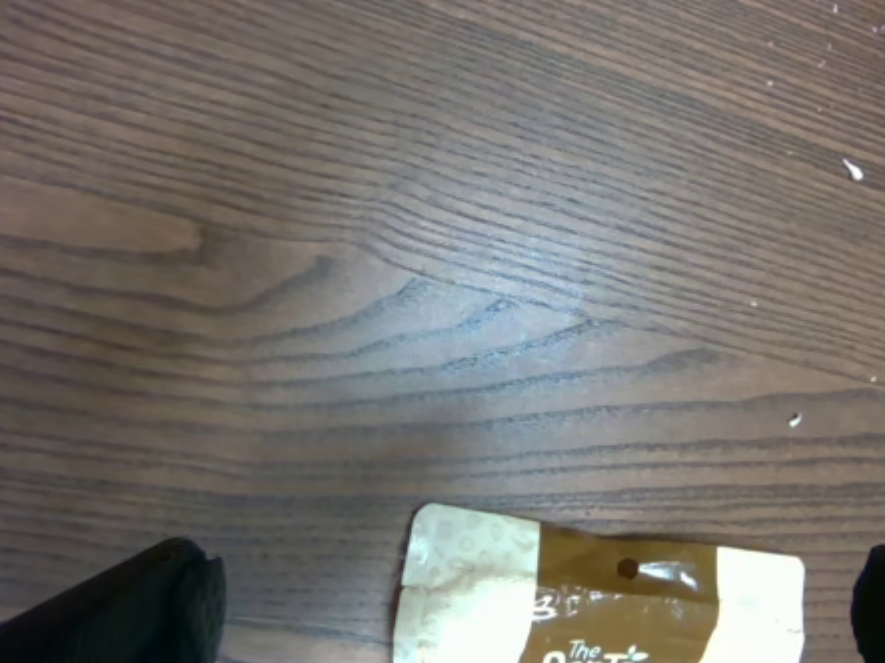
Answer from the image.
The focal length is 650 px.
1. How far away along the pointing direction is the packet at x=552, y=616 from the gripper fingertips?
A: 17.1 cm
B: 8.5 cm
B: 8.5 cm
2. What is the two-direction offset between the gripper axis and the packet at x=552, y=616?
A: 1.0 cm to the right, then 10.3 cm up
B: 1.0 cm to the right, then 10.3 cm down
B: 1.0 cm to the right, then 10.3 cm down
